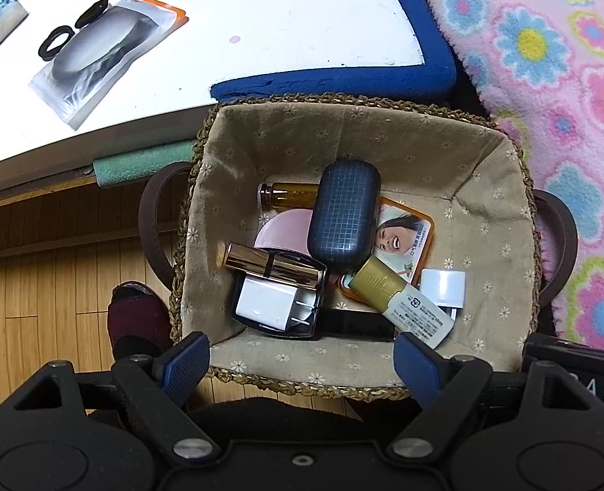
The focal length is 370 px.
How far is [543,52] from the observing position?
8.42 inches

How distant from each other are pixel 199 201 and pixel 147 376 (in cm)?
16.2

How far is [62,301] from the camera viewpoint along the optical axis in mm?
532

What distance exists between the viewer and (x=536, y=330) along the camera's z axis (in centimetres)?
22.4

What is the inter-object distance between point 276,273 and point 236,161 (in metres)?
0.088

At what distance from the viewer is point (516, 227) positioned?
0.231 m

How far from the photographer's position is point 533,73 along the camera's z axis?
0.222 metres

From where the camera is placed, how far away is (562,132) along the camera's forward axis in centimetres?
20.9

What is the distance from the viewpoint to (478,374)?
82mm

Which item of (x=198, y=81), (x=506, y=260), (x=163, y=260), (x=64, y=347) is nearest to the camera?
(x=163, y=260)

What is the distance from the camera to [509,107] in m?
0.245

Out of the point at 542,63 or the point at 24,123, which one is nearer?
the point at 542,63

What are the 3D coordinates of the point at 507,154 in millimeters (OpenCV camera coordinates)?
(148, -66, 234)

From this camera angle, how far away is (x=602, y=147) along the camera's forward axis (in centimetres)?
18.9

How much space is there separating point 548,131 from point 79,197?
0.654 m

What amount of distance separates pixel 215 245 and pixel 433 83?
0.220 metres

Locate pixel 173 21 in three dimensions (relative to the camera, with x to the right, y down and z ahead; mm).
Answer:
(-127, -221, 304)

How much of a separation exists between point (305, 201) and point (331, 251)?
6.1 cm

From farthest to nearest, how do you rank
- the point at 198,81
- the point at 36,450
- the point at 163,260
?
the point at 198,81, the point at 163,260, the point at 36,450

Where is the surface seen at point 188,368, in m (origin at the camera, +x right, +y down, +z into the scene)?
(-0.035, 0.038, 0.107)

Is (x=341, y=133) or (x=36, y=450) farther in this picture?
(x=341, y=133)

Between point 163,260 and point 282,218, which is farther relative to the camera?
point 282,218

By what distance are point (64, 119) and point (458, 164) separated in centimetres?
34.5
